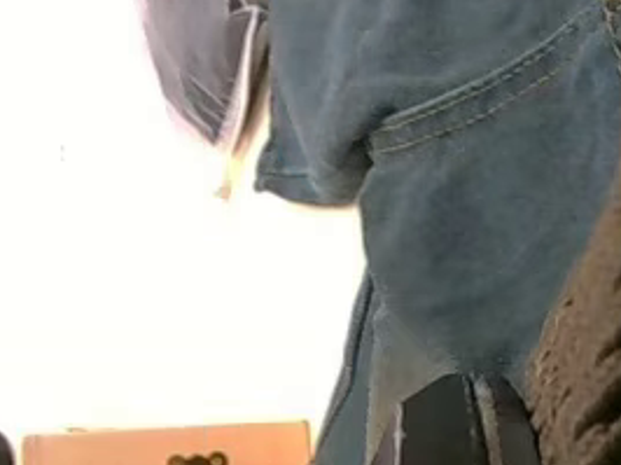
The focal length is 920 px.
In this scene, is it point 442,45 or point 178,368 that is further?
point 178,368

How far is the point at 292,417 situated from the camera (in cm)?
50.5

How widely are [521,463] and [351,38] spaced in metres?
0.320

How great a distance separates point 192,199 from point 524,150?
0.390 meters

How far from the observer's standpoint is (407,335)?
28.7 centimetres

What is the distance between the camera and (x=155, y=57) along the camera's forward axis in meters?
0.636

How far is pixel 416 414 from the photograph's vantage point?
0.243 ft

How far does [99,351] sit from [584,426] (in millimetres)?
541

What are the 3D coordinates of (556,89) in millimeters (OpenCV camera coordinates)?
(65, -38, 244)

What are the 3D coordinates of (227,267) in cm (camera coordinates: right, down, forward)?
(-5.2, 2.3, 61.5)

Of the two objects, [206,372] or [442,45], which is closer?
[442,45]

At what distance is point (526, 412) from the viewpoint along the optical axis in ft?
0.252

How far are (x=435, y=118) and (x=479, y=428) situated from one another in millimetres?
232

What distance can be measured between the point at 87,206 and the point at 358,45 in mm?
299

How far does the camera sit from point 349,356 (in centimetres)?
38.1

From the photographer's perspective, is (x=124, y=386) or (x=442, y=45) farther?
(x=124, y=386)

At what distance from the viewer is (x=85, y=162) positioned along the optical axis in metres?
0.614

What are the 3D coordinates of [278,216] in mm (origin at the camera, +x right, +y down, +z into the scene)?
(-16, -8, 524)

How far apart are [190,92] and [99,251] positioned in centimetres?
11.2

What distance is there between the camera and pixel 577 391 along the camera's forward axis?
0.065 meters

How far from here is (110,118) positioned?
62.7cm
